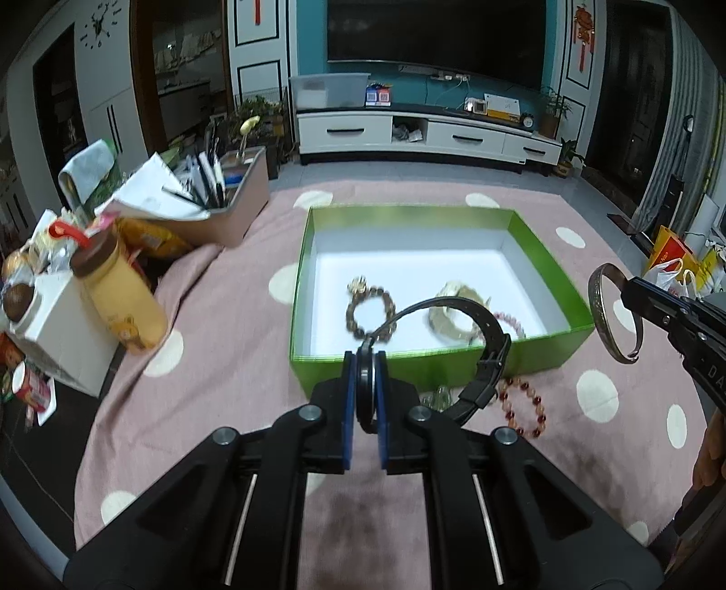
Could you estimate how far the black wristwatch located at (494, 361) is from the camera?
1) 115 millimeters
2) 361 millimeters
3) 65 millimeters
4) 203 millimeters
1
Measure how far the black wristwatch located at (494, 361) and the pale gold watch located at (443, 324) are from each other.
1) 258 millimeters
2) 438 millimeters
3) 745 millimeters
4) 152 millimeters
4
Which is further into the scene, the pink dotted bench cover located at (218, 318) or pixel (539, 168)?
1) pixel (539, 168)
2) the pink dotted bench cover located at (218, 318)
1
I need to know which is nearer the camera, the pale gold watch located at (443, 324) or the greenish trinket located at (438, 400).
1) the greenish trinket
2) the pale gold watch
1
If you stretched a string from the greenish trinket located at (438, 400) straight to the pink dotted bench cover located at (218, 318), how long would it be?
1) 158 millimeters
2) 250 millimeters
2
